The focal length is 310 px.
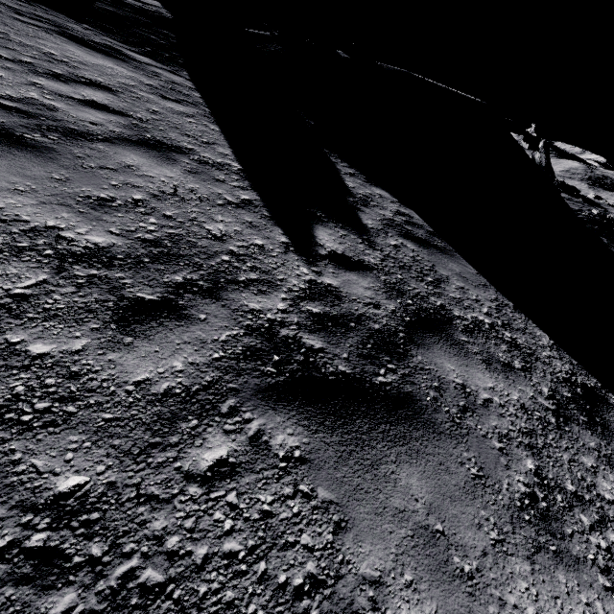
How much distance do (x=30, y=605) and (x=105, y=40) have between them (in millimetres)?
11258

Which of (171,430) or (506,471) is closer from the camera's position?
(171,430)

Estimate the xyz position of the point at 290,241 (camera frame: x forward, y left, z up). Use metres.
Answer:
(3.54, 0.19, 0.76)

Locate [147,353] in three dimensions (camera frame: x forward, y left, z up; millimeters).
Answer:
(1805, 939, -274)

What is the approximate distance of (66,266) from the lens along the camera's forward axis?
206cm

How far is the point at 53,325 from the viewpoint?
1708 mm

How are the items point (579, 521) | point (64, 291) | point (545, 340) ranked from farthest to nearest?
point (545, 340) → point (579, 521) → point (64, 291)

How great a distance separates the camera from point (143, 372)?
1711 millimetres

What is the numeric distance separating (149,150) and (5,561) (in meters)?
4.19

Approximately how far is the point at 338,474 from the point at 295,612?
0.61 meters

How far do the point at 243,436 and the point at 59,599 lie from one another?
0.85 metres

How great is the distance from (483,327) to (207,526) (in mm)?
3734

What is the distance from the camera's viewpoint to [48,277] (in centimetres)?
193

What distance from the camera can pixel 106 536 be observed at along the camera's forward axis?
3.86ft

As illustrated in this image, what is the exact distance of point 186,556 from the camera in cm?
122

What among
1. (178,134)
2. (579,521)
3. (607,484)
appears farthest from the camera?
(178,134)

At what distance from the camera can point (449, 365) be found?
296 cm

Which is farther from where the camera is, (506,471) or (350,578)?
(506,471)

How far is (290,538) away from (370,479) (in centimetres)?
58

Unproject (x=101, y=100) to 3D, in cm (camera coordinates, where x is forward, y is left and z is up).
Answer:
(455, 305, 306)

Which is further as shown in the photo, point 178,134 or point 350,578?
point 178,134

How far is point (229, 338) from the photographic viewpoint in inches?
84.0

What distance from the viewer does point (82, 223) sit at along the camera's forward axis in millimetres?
2443
